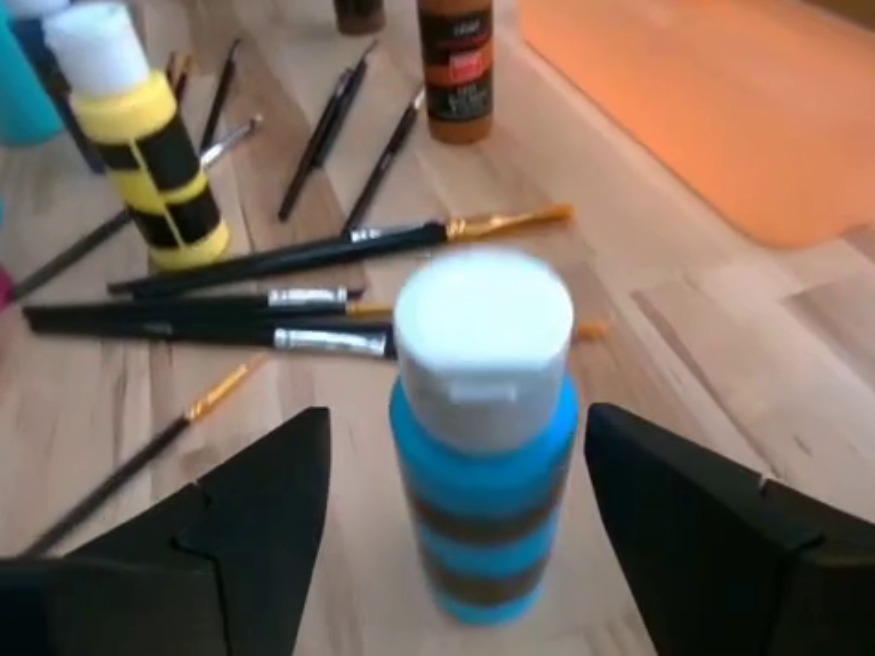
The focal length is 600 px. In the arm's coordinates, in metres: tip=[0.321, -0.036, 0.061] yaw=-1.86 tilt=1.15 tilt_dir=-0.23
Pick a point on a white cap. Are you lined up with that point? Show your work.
White cap: at (484, 303)
Spot straight below the gripper: (471, 425)
Offset right in the picture ≈ 0.004 m
Offset up in the picture ≈ 0.000 m
Picture right, in the arm's axes = (cos(yaw), sin(yaw)) = (cos(-1.86), sin(-1.86)) = (-0.285, -0.958)
Picture up, in the arm's axes = (-sin(yaw), cos(yaw)) = (0.958, -0.285)
Move = offset right × picture right + offset up × picture up = 0.004 × (-0.285, -0.958) + 0.000 × (0.958, -0.285) = (-0.001, -0.004) m
New position = tip + move = (0.321, -0.036) + (-0.001, -0.004) = (0.320, -0.040) m
Distance to move = √((-0.001)² + (-0.004)²) = 0.004 m
Lined up (within 0.02 m)? 0.004 < 0.02, so yes
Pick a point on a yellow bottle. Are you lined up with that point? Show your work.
Yellow bottle: at (124, 98)
Spot straight below the gripper: (471, 425)
Offset right in the picture ≈ -0.107 m
Offset up in the picture ≈ 0.132 m
Picture right, in the arm's axes = (cos(yaw), sin(yaw)) = (cos(-1.86), sin(-1.86)) = (-0.285, -0.958)
Picture up, in the arm's axes = (-sin(yaw), cos(yaw)) = (0.958, -0.285)
Move = offset right × picture right + offset up × picture up = -0.107 × (-0.285, -0.958) + 0.132 × (0.958, -0.285) = (0.157, 0.065) m
New position = tip + move = (0.321, -0.036) + (0.157, 0.065) = (0.478, 0.029) m
Distance to move = √(0.157² + 0.065²) = 0.170 m
Lined up (within 0.02 m)? 0.170 ≥ 0.02, so no
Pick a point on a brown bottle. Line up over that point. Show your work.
Brown bottle: at (464, 121)
Spot straight below the gripper: (471, 425)
Offset right in the picture ≈ 0.008 m
Offset up in the picture ≈ 0.211 m
Picture right, in the arm's axes = (cos(yaw), sin(yaw)) = (cos(-1.86), sin(-1.86)) = (-0.285, -0.958)
Picture up, in the arm's axes = (-sin(yaw), cos(yaw)) = (0.958, -0.285)
Move = offset right × picture right + offset up × picture up = 0.008 × (-0.285, -0.958) + 0.211 × (0.958, -0.285) = (0.200, -0.068) m
New position = tip + move = (0.321, -0.036) + (0.200, -0.068) = (0.521, -0.104) m
Distance to move = √(0.200² + (-0.068)²) = 0.211 m
Lined up before moving (within 0.02 m)? 0.211 ≥ 0.02, so no
